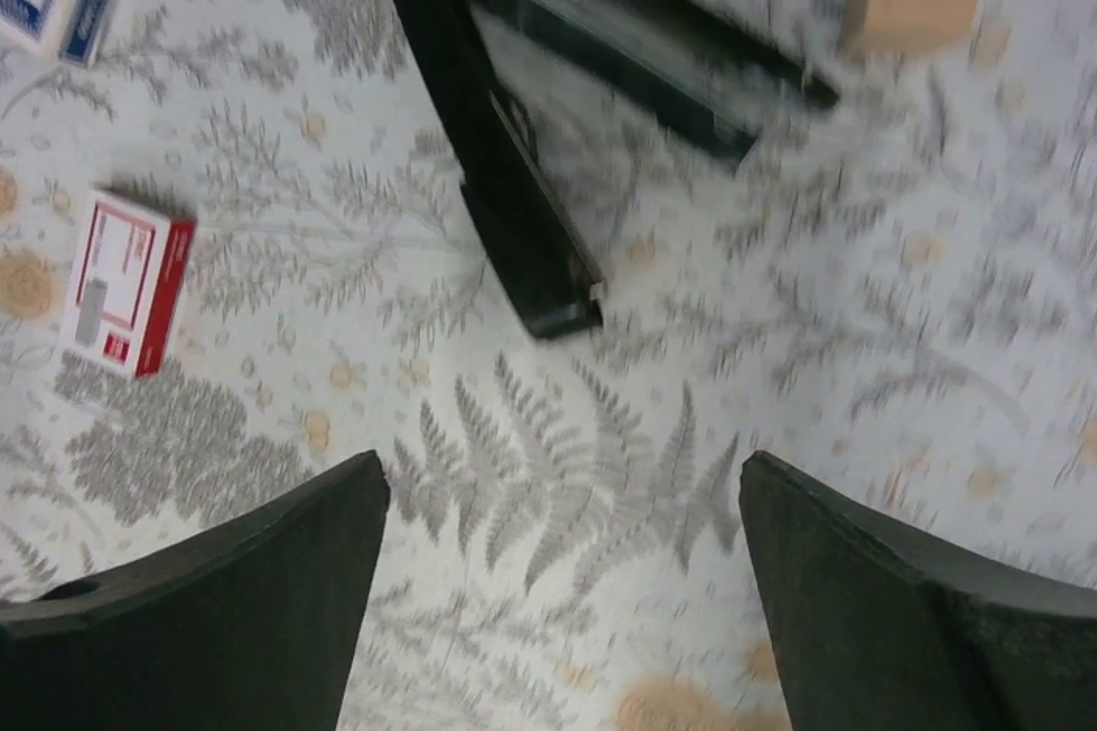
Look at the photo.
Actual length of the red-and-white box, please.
0.067 m

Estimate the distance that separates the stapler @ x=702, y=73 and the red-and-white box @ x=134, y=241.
0.221 m

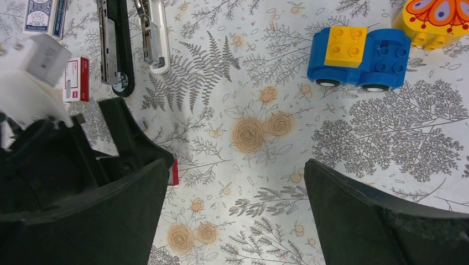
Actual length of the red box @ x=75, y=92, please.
0.067 m

